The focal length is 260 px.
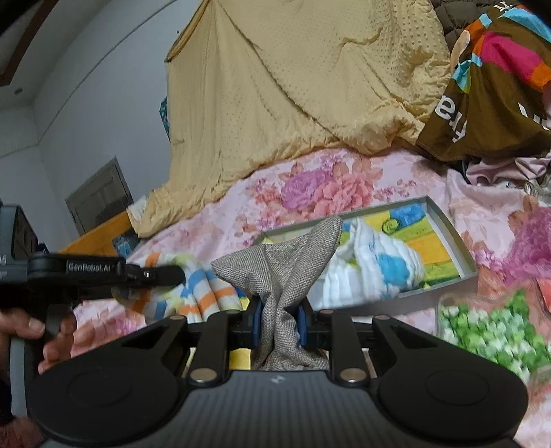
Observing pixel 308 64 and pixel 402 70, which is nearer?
pixel 402 70

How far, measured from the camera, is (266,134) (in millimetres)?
742

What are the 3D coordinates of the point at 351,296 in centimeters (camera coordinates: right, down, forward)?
(8.2, 6.4, 27.4)

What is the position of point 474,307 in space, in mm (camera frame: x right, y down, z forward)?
(164, 56, 163)

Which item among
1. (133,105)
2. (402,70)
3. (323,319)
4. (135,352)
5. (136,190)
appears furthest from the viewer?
(136,190)

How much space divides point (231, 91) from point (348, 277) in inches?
32.54

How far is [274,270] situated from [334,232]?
4.0cm

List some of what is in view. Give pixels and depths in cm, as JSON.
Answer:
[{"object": "grey cloth", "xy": [285, 265], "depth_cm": 13.9}]

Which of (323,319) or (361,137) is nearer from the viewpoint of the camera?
(323,319)

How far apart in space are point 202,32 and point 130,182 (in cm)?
102.3

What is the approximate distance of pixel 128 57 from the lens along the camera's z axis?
1.055 metres

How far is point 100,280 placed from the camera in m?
0.152

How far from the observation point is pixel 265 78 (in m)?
0.818

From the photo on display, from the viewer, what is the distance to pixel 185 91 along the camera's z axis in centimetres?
101.3

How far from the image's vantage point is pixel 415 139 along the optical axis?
1.639 feet

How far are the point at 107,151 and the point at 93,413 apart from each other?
187.0 centimetres

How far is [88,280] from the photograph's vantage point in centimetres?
14.4

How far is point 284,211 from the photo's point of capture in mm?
602
